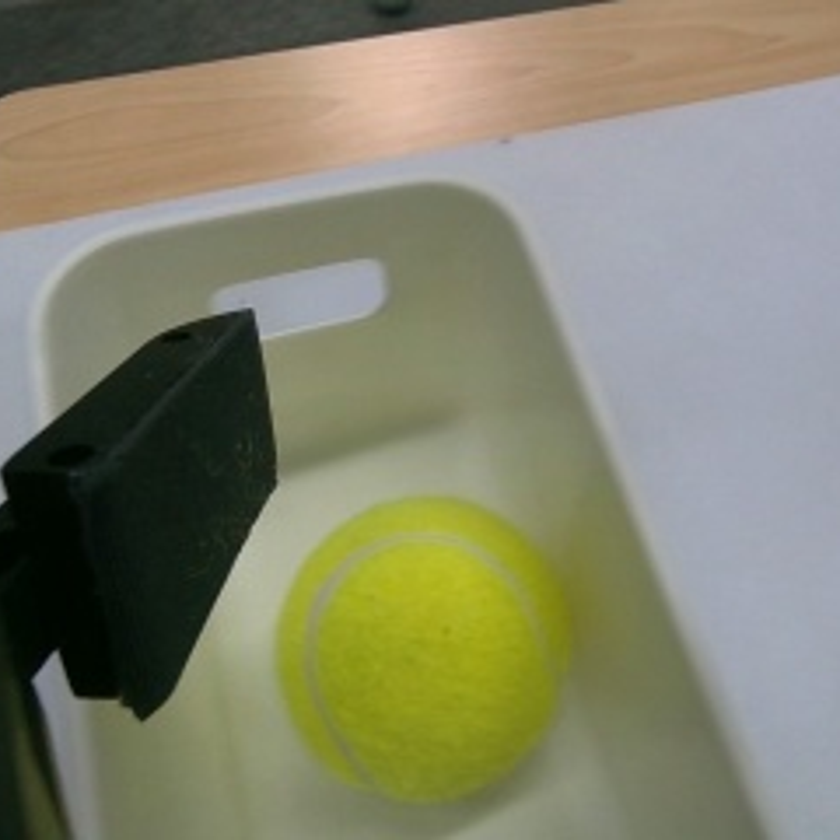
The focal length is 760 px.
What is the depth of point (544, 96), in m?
0.357
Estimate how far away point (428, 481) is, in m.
0.233
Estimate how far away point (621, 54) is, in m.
0.377
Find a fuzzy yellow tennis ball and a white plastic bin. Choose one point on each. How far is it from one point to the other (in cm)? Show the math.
Fuzzy yellow tennis ball: at (418, 645), depth ≈ 14.8 cm
White plastic bin: at (558, 421), depth ≈ 16.2 cm
Difference across the image ≈ 5.2 cm
Depth difference = 16.2 - 14.8 = 1.4 cm
Straight-line distance = √(difference across the image² + depth difference²) = √(5.2² + 1.4²) = 5.4 cm
